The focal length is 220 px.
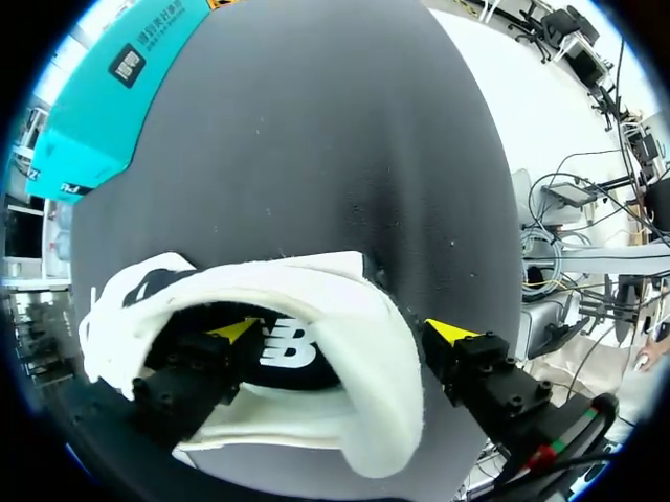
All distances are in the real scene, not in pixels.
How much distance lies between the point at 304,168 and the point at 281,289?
107 mm

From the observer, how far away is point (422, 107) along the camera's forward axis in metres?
0.157

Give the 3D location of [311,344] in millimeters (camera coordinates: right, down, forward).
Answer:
(-16, 52, 105)

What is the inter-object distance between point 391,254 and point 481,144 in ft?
0.433

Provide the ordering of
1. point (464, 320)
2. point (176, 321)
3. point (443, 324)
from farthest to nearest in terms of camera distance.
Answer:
point (464, 320) > point (443, 324) > point (176, 321)

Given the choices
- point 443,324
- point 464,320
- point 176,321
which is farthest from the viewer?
point 464,320

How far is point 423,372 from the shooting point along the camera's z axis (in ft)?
0.471

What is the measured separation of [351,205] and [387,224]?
2.9 centimetres

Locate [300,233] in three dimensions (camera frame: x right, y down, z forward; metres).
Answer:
(-0.029, -0.007, 0.152)

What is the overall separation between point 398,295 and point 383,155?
10.3cm

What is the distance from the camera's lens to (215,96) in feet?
0.531

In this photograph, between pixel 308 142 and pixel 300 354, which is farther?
pixel 308 142

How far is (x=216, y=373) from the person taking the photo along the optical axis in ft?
0.198

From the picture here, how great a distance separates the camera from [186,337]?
0.217 feet

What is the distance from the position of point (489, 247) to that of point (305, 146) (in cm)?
16.6

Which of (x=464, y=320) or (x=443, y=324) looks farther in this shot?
(x=464, y=320)

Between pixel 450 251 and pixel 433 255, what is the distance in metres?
0.014

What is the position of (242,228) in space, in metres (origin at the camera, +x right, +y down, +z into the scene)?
(-0.075, -0.011, 0.153)

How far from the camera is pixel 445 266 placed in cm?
14.9

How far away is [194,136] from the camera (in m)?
0.159

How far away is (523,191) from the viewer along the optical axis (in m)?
0.602

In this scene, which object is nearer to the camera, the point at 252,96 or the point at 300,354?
the point at 300,354

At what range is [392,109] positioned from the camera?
0.157 metres
